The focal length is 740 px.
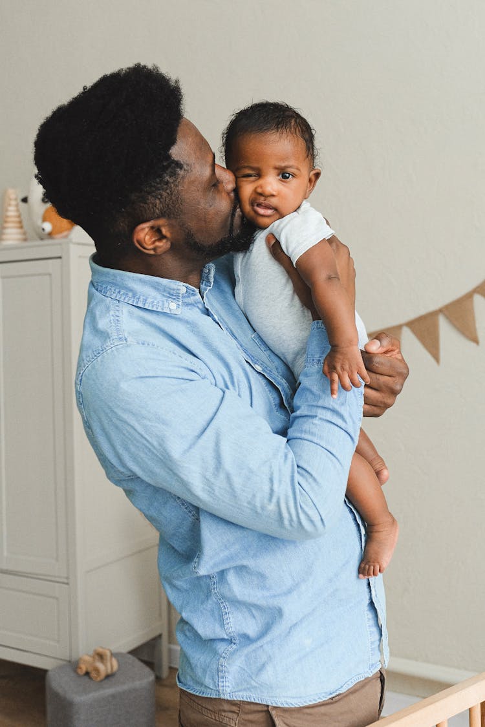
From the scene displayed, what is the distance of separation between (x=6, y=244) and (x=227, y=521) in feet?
6.26

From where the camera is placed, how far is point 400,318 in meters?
2.28

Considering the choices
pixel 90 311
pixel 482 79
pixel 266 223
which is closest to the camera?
pixel 90 311

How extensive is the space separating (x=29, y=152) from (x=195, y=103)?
82 cm

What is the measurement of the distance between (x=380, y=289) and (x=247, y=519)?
1.61 m

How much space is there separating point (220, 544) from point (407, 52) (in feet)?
6.12

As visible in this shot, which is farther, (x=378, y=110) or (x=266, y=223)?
(x=378, y=110)

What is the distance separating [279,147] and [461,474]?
142 cm

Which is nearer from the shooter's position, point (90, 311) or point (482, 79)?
point (90, 311)

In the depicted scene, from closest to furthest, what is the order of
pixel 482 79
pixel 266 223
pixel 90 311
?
1. pixel 90 311
2. pixel 266 223
3. pixel 482 79

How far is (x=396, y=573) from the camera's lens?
233 cm

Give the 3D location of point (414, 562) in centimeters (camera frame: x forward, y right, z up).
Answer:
(230, 54, -62)

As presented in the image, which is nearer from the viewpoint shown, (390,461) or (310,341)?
(310,341)

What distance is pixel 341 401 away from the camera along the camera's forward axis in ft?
2.81

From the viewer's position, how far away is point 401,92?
7.36 ft

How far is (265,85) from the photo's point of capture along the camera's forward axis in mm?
2479

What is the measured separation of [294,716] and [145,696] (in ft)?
4.93

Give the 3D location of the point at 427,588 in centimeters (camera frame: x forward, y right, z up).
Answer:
(228, 57, -70)

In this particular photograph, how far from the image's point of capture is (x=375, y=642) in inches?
37.4

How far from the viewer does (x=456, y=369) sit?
221cm

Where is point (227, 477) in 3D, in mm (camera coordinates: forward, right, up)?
(793, -16, -123)

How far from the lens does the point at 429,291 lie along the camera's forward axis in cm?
223

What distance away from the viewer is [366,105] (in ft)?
7.54
